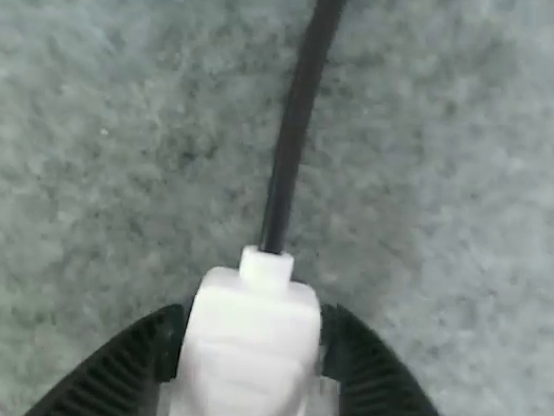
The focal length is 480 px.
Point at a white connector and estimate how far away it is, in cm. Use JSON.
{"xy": [251, 347], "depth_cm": 11.0}
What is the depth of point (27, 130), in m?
0.128
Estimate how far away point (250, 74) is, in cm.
12.7
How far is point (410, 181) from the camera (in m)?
0.134
